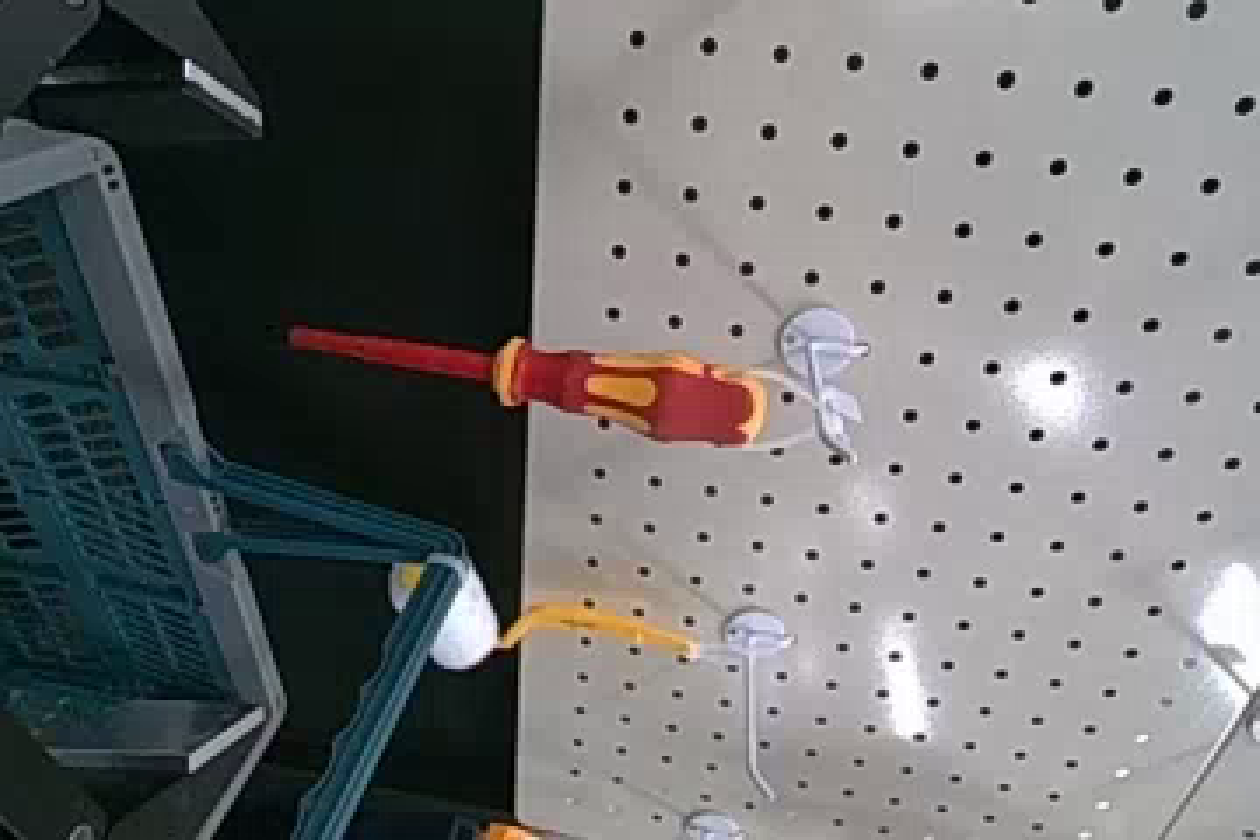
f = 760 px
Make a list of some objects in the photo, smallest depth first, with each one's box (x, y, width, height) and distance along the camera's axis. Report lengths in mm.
red and yellow screwdriver: [290, 326, 476, 122]; 278 mm
white pegboard hook: [777, 308, 95, 154]; 344 mm
yellow handled tool: [497, 606, 203, 52]; 418 mm
white pegboard hook: [724, 609, 70, 193]; 422 mm

